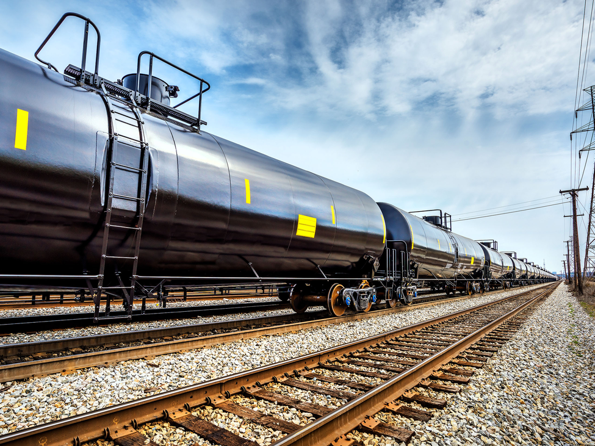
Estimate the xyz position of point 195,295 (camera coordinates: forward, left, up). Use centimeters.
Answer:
(1630, 470, -335)

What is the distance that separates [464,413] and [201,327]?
16.4ft

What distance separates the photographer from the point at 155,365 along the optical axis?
4676mm

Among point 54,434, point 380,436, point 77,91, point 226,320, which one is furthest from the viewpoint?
point 226,320

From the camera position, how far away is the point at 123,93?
5734 mm

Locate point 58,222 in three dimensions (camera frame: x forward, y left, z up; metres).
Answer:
(4.49, 3.04, 0.01)

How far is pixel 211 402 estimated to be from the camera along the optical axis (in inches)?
138

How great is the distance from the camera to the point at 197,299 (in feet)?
46.6

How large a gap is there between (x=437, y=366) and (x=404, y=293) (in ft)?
25.5

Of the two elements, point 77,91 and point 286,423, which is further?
point 77,91

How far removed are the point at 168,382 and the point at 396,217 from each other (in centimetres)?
1052

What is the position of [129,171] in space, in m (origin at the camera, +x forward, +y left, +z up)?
(5.07, 2.42, 0.75)

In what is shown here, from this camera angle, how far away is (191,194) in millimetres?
5738

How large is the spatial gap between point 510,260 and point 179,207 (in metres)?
38.1

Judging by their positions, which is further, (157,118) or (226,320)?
(226,320)

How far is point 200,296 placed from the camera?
1566 centimetres

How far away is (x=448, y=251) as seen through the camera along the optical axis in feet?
55.5

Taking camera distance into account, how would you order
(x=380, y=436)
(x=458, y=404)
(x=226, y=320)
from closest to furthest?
1. (x=380, y=436)
2. (x=458, y=404)
3. (x=226, y=320)

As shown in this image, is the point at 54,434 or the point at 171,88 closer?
the point at 54,434

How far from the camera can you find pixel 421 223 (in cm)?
1455

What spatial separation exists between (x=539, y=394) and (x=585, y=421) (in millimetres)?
716

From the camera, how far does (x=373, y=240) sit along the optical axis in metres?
10.6

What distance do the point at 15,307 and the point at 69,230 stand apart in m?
7.73
